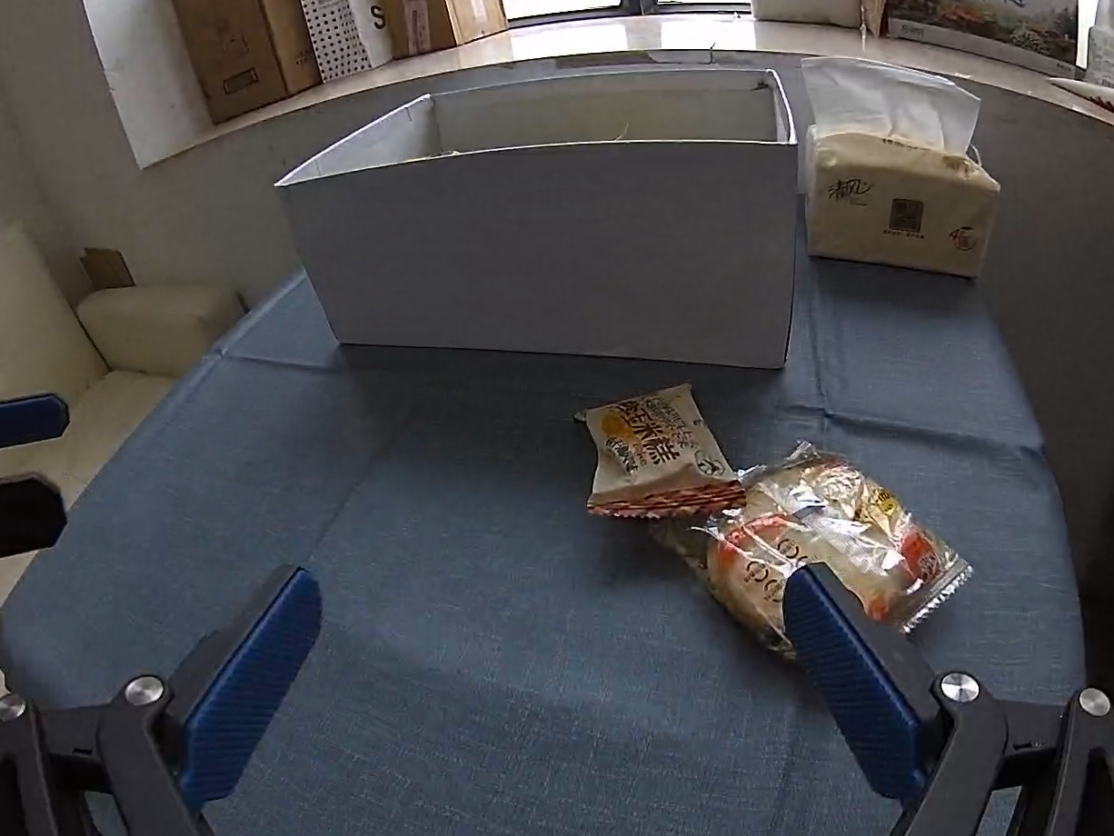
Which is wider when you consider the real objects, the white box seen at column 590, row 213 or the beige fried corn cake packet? white box
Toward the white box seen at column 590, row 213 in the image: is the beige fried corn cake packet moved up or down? up
